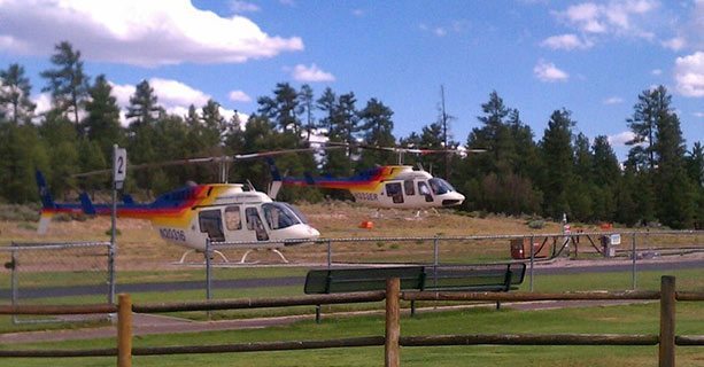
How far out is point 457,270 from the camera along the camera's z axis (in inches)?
800

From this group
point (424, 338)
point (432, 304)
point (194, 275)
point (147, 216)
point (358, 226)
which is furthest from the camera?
point (358, 226)

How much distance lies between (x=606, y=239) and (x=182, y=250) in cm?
1803

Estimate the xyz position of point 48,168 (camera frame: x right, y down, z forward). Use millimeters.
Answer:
(-15191, -777, 54250)

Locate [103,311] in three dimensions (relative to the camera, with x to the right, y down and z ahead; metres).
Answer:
(-2.27, 1.17, 9.92)

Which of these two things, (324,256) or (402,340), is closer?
(402,340)

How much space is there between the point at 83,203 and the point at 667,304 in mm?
30458

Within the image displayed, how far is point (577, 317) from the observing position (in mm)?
18578

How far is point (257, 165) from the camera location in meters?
75.4

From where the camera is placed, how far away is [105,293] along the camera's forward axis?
890 inches

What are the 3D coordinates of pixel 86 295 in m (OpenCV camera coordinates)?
(-5.54, 2.34, 22.59)

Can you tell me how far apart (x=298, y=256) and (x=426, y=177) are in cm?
1641

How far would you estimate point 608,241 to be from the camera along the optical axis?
114ft

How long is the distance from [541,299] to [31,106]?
52672mm

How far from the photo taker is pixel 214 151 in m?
69.0

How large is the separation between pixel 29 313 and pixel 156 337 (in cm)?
644

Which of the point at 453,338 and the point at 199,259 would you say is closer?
the point at 453,338

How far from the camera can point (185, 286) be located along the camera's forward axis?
86.5 feet

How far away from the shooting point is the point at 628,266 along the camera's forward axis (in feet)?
105

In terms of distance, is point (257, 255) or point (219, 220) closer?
point (219, 220)

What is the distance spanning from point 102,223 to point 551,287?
118 feet

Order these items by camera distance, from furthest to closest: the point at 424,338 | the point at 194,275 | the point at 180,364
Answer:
the point at 194,275, the point at 180,364, the point at 424,338

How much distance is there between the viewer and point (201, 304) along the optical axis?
988cm
